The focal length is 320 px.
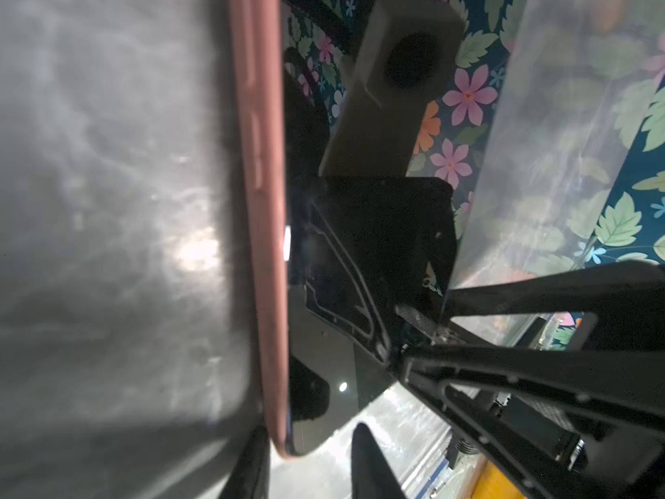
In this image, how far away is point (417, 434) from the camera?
0.217m

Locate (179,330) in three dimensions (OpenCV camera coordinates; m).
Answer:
(-0.030, 0.015, 0.059)

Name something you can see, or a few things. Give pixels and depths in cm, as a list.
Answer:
- salmon-pink phone case (258, 171): 5.7 cm

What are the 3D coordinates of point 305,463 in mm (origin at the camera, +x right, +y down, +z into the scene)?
(-11, 76, 117)

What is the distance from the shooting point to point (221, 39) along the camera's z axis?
0.047 m

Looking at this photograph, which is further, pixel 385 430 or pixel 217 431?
pixel 385 430

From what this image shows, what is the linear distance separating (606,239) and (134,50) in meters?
0.657

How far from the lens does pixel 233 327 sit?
69 millimetres

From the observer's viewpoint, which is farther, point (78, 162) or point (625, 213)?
point (625, 213)

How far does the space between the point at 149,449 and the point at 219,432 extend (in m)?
0.017

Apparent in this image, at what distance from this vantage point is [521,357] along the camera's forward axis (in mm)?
88

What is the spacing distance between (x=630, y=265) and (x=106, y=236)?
0.494 ft

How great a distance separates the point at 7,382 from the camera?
4.2 cm

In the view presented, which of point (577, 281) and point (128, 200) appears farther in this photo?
point (577, 281)

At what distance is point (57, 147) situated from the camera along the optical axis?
3.8 cm

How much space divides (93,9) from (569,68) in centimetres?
19.5

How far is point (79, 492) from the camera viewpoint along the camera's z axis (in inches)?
2.21

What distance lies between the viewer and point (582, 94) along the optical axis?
0.633 ft
